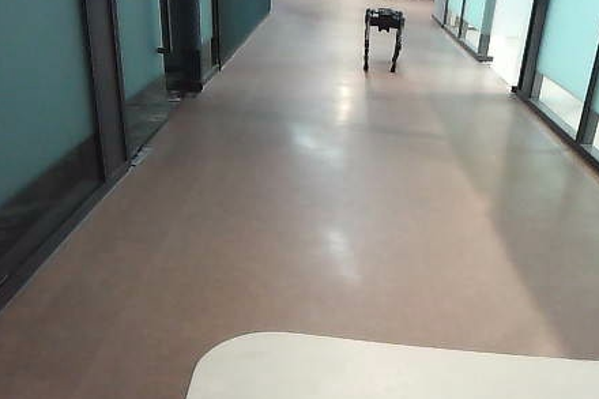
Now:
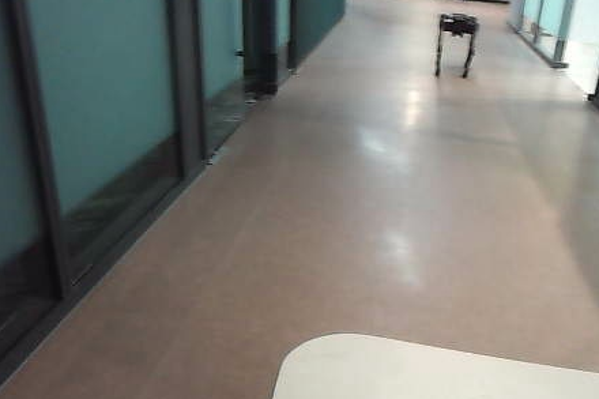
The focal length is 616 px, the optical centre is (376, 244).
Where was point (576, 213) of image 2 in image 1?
[504, 202]
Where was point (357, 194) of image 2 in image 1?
[289, 191]
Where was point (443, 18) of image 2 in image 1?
[368, 13]
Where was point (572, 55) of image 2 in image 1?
[496, 48]
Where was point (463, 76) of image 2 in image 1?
[391, 71]
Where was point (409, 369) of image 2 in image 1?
[327, 364]
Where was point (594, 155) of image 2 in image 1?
[519, 146]
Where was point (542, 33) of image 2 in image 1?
[466, 27]
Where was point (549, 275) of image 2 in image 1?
[480, 264]
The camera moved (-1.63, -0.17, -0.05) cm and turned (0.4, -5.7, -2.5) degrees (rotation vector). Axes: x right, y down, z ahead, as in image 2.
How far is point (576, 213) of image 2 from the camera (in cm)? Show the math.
In image 1: (504, 202)
Lens distortion: small
Without the rotation = (504, 202) rotated by (-0.4, 5.7, 2.5) degrees = (571, 212)
Shift in x = 571 - 576 = -5 px, too small to triangulate
Estimated depth: about 266.6 cm
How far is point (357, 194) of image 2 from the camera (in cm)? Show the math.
In image 1: (289, 191)
Lens distortion: small
Without the rotation = (289, 191) rotated by (-0.4, 5.7, 2.5) degrees = (353, 193)
Shift in x = 353 - 357 = -4 px, too small to triangulate
Estimated depth: about 267.6 cm
